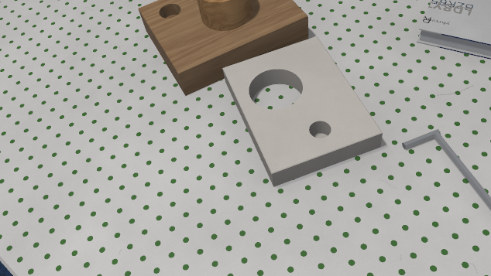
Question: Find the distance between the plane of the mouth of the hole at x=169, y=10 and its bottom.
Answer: 1 cm.

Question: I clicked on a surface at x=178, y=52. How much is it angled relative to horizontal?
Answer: 0°.

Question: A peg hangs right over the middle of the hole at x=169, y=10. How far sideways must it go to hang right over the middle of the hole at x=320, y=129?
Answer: 17 cm.

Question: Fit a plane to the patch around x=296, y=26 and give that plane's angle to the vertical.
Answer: 0°.

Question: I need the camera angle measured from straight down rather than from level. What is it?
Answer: 37°.

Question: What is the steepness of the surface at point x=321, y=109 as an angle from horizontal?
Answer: 0°.

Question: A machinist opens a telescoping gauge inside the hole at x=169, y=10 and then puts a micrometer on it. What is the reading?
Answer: 2 cm.

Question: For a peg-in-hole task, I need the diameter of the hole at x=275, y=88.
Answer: 4 cm.

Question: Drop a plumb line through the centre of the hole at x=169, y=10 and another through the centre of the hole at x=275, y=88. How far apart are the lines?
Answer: 12 cm.

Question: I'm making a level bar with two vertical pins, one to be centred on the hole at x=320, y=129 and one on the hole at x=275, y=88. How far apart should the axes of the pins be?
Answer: 5 cm.

